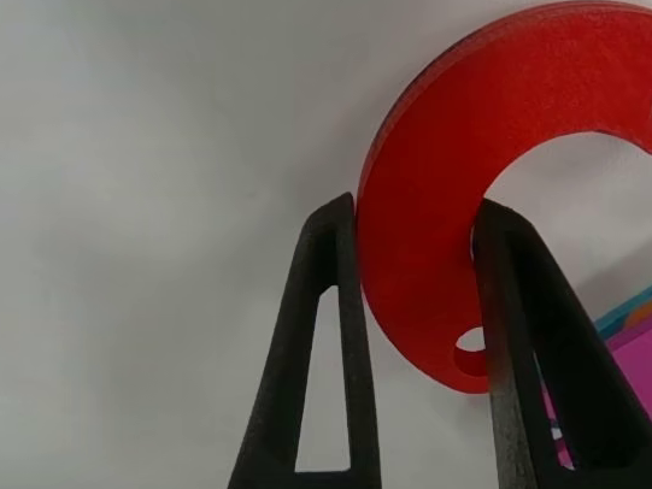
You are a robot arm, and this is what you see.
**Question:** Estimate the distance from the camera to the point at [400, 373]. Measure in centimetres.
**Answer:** 16.7

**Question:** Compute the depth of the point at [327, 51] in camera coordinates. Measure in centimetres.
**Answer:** 13.4

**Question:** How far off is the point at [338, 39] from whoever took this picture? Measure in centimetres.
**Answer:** 13.3

